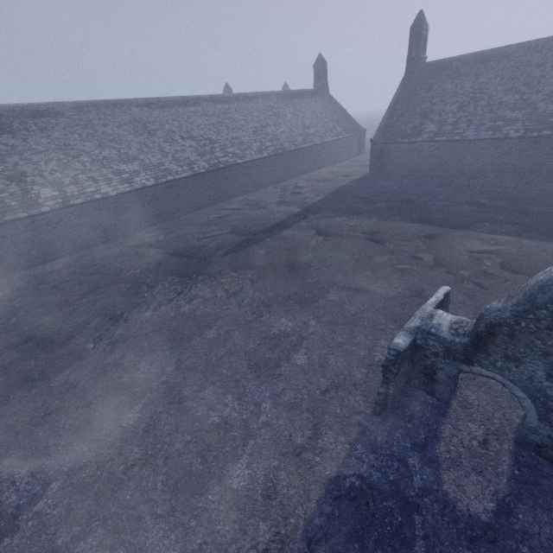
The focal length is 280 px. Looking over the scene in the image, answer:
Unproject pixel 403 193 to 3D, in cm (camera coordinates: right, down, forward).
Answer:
(981, -646, 2142)

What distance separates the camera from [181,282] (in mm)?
13086

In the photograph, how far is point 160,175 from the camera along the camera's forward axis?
857 inches

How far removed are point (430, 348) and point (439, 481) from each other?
243 centimetres

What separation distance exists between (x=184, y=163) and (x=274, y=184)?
9.96m

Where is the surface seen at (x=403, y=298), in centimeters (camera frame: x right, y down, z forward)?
(461, 80, 1000)

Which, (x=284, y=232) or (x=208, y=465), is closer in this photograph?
(x=208, y=465)

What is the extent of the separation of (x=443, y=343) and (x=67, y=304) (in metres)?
14.6

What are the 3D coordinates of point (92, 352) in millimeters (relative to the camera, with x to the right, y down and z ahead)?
(-6312, 2587, 9461)

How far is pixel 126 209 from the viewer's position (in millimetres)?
20406

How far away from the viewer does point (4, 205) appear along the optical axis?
638 inches

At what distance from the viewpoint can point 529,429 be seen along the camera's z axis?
205 inches

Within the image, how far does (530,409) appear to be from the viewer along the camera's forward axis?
5055mm

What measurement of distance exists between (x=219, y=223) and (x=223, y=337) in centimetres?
1269

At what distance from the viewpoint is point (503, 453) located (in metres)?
5.41

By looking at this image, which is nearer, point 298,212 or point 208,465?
point 208,465

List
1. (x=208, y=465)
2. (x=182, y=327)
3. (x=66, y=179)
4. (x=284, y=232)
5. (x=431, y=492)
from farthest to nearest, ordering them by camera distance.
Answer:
1. (x=66, y=179)
2. (x=284, y=232)
3. (x=182, y=327)
4. (x=208, y=465)
5. (x=431, y=492)

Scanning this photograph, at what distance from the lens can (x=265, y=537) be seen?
473 centimetres

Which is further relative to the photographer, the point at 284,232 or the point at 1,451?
the point at 284,232

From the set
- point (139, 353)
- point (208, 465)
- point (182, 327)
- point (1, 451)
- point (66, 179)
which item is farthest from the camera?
point (66, 179)

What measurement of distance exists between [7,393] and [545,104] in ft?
112

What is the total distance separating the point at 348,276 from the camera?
11.7 meters

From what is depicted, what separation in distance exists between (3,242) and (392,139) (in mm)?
31006
